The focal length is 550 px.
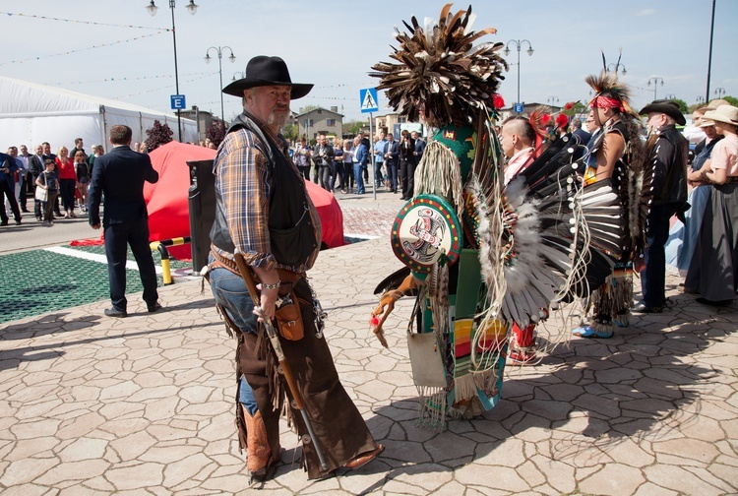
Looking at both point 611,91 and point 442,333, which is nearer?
point 442,333

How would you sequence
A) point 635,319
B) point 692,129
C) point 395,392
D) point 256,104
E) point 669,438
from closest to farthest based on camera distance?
1. point 256,104
2. point 669,438
3. point 395,392
4. point 635,319
5. point 692,129

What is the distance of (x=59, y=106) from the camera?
21.6 meters

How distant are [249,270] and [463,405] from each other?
163cm

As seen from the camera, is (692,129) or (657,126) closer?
(657,126)

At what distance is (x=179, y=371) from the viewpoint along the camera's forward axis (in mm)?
4211

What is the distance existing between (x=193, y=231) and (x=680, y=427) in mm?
5680

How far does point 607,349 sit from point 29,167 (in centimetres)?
1531

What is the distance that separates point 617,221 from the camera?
2.91m

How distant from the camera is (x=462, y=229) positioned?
288cm

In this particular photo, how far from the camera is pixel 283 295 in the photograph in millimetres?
2521

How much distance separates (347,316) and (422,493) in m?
2.84

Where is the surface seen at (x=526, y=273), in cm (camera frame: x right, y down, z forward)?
(82, 13, 288)

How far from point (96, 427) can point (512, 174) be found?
127 inches

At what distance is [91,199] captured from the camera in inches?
217

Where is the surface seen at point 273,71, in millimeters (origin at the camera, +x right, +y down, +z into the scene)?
(-426, -785, 2457)

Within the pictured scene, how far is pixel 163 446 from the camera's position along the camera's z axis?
125 inches

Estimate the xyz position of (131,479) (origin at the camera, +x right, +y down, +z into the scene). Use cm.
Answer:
(-122, 119, 284)

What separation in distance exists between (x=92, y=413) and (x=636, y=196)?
437 cm

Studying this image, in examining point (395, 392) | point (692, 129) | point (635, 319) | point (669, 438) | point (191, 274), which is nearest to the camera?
point (669, 438)

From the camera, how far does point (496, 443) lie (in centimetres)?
307

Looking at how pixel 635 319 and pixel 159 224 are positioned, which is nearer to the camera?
pixel 635 319

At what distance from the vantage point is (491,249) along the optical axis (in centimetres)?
284
